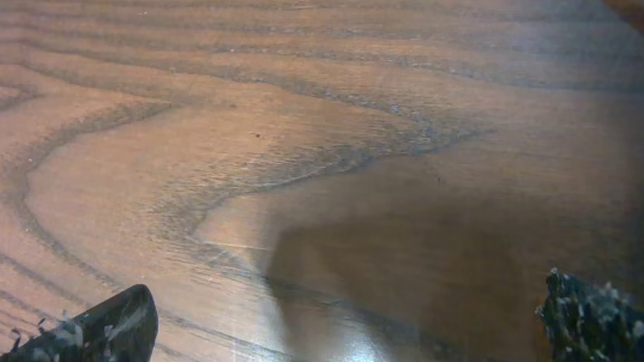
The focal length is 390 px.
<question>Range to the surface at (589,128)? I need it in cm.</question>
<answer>10.0</answer>
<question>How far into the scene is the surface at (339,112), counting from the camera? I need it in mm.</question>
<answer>128</answer>
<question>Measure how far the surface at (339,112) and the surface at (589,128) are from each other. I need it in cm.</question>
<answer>7.2</answer>
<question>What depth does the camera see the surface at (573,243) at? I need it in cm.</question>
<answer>9.8</answer>
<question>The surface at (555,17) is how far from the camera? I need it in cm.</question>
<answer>10.7</answer>
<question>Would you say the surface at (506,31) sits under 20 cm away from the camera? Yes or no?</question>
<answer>Yes.</answer>
